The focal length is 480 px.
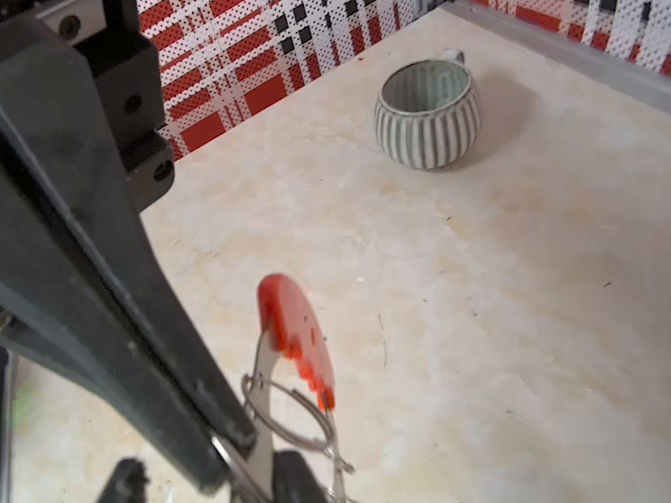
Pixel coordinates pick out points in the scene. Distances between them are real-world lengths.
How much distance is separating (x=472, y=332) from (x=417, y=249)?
0.302 feet

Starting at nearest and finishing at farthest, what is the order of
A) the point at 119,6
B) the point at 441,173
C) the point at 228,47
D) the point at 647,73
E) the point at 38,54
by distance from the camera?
1. the point at 38,54
2. the point at 119,6
3. the point at 441,173
4. the point at 647,73
5. the point at 228,47

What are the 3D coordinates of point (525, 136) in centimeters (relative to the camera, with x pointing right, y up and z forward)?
(18.3, 11.2, 55.7)

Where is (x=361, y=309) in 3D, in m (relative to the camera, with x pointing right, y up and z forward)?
(0.018, -0.049, 0.469)

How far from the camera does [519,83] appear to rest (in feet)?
1.988

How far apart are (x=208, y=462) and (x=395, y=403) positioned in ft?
1.106

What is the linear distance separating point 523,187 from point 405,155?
0.108 metres

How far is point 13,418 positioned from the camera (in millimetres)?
457

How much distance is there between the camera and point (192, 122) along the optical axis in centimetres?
72.0

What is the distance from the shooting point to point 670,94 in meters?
0.566

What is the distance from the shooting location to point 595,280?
0.449 m

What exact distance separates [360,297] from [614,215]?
0.710 ft

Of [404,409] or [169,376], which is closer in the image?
[169,376]

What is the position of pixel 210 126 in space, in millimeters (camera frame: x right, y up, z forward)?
(-201, 189, 739)

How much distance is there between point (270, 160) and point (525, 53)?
0.316 metres

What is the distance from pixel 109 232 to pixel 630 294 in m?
0.437

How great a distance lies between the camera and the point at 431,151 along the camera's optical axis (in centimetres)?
52.2

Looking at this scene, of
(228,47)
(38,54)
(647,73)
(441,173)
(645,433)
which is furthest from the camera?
(228,47)

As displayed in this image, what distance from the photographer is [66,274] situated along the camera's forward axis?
77 millimetres

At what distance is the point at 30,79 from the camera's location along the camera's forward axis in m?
0.078

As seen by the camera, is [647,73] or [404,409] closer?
[404,409]

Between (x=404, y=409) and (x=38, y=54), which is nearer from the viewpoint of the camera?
(x=38, y=54)

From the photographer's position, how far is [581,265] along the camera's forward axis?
1.505ft
